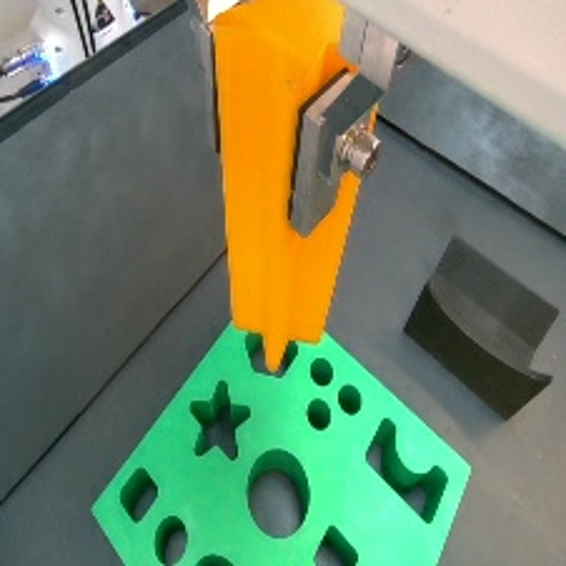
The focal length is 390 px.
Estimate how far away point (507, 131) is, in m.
0.525
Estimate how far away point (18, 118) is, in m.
0.375
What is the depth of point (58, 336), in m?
0.394
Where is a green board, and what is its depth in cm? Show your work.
Location: (406, 517)
Opposite edges: (136, 445), (449, 445)
Size in the image = 449 - 136 = 313 px
True size ~ 27.6 cm
Distance from the camera = focal length * true size / size in the image = 390 * 27.6 / 313 = 34.4 cm
